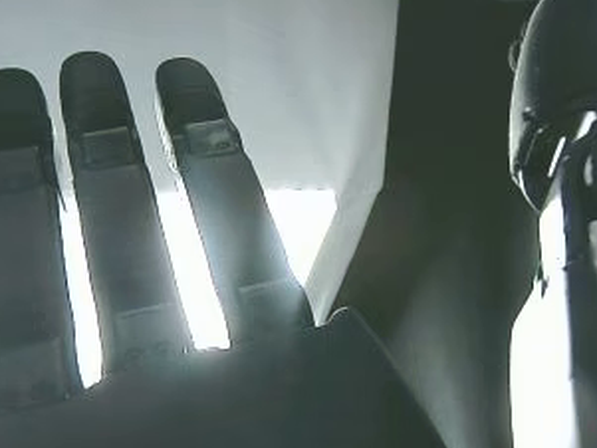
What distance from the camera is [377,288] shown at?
2.426ft

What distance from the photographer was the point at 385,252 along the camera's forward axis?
2.389 ft

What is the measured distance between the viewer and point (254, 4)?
1.588 ft

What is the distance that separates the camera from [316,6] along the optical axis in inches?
21.19

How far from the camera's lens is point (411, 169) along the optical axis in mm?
712
